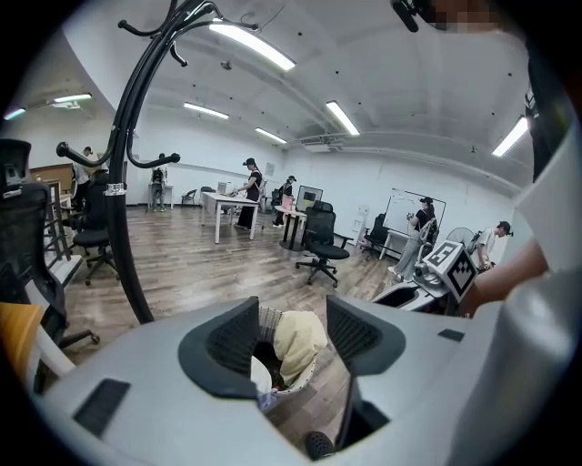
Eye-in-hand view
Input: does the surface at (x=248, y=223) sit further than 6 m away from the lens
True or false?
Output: False.
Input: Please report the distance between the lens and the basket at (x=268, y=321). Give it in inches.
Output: 27.3 in.
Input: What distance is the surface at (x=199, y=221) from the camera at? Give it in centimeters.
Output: 300.7 cm.
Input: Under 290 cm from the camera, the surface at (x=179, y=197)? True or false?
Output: False.
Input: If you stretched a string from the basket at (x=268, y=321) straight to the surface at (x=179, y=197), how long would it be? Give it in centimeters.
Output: 509.1 cm.
